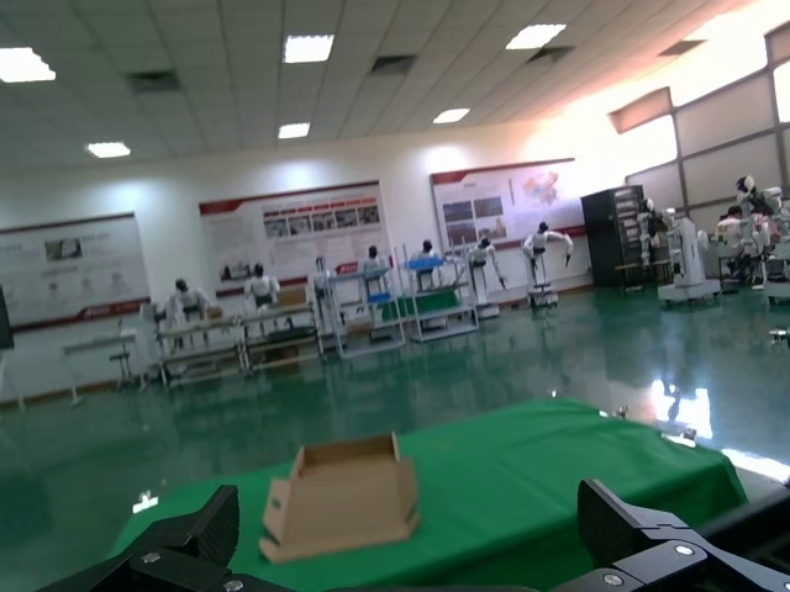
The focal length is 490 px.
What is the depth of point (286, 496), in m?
0.985
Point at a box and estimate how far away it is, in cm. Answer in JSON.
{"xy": [347, 498], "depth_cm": 98.8}
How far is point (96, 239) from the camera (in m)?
8.042
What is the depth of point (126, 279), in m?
8.146
